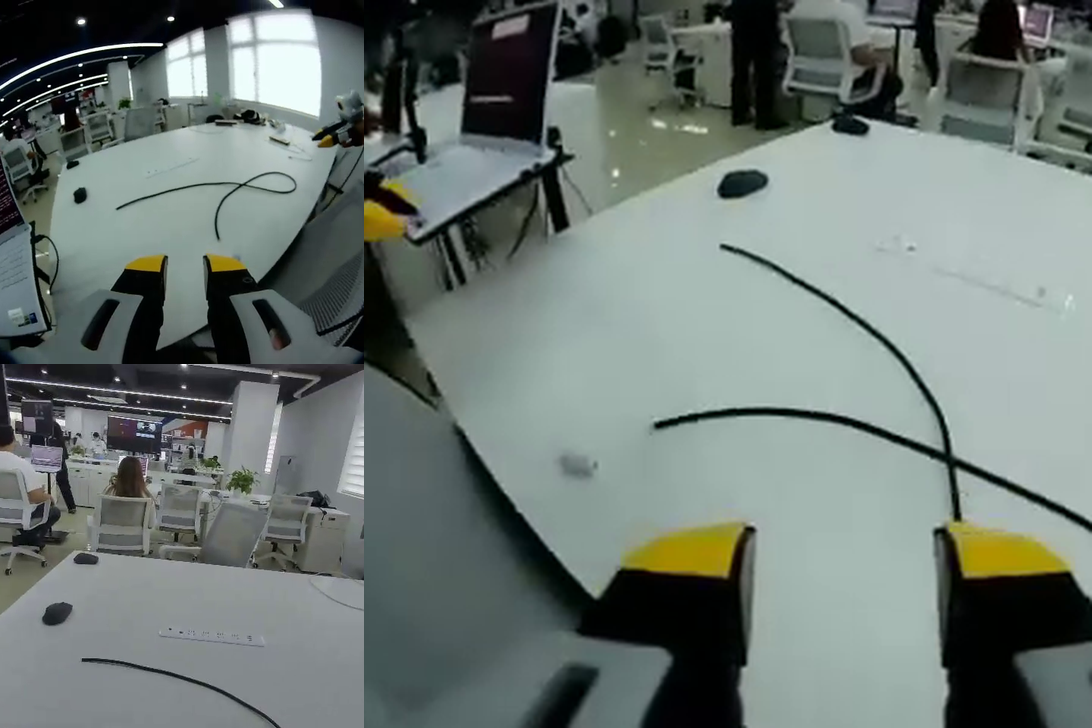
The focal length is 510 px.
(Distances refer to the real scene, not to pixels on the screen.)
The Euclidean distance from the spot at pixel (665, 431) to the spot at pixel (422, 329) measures 0.468 m.
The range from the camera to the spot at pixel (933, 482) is 0.402 m.
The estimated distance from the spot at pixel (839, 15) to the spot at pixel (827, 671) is 2.787 m.
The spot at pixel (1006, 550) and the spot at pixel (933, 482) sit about 0.339 m from each other.
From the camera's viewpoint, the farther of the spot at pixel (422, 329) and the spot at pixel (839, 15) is the spot at pixel (839, 15).
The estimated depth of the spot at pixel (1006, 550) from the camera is 0.090 m.
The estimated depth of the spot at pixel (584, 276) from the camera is 0.735 m.
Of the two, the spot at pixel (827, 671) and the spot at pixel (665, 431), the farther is the spot at pixel (665, 431).
